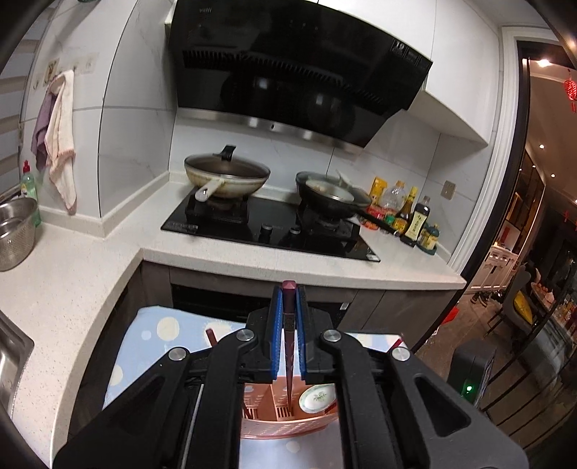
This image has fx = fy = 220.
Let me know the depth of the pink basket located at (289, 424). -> Approximately 7.4 inches.
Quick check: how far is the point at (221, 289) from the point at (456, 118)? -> Approximately 44.3 inches.
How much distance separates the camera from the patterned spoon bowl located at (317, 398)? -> Approximately 8.7 inches.
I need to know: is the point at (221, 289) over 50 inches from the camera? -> No.
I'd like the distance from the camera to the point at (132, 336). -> Approximately 13.0 inches.
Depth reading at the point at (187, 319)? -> Approximately 16.0 inches.
